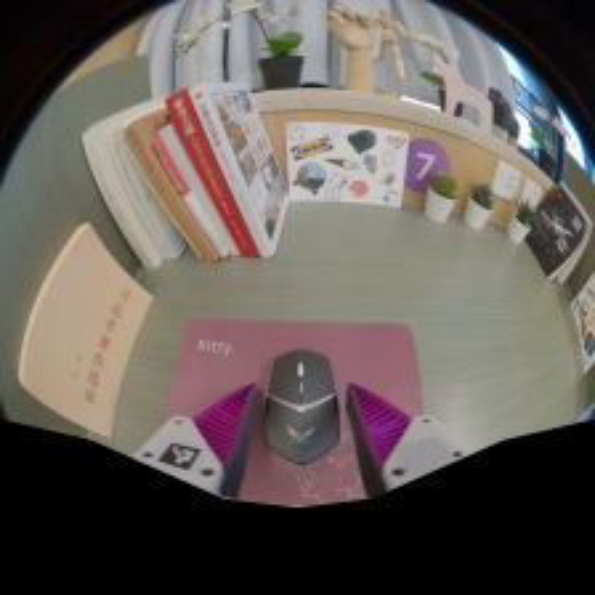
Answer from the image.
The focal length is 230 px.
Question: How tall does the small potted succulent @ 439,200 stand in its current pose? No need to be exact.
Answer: ~90 mm

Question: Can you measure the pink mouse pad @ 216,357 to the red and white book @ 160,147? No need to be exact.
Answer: ~245 mm

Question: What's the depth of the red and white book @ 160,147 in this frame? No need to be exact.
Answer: ~181 mm

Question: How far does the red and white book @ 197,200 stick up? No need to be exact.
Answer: ~195 mm

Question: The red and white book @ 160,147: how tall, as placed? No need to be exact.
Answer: ~184 mm

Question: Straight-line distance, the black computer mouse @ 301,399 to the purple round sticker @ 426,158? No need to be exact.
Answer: ~433 mm

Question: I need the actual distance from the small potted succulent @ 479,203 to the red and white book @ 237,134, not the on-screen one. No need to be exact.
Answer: ~445 mm

